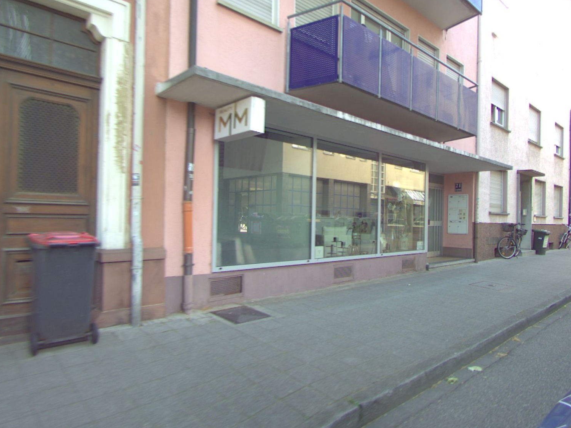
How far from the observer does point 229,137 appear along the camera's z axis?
5222 millimetres

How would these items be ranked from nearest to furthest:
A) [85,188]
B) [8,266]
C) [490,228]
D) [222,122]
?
[8,266]
[85,188]
[222,122]
[490,228]

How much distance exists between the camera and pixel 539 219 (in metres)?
15.7

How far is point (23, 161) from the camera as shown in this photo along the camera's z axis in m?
3.85

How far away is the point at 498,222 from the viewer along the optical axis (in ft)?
41.4

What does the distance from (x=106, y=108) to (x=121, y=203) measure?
106 cm

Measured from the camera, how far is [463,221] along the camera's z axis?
1154cm

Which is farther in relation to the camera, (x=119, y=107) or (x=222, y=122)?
(x=222, y=122)

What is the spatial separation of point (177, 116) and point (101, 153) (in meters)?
1.06

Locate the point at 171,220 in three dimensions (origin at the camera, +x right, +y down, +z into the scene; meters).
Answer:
(-1.46, 0.08, 4.80)

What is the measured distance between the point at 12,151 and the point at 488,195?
12188 millimetres

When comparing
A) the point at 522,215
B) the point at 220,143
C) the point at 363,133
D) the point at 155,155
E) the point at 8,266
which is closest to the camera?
the point at 8,266

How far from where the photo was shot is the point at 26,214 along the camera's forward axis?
3.85 meters

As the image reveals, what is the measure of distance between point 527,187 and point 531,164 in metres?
0.83

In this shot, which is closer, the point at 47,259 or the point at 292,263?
the point at 47,259

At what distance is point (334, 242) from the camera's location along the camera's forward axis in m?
7.87

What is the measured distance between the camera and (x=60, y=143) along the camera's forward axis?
4.11 m

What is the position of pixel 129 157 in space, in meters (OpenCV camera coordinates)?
(-1.86, -0.65, 4.42)

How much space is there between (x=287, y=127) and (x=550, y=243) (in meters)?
15.8

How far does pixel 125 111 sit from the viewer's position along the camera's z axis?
4.35 metres

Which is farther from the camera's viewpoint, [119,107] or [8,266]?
[119,107]

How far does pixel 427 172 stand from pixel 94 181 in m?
7.60

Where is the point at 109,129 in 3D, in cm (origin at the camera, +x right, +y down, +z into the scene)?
(-201, -93, 424)
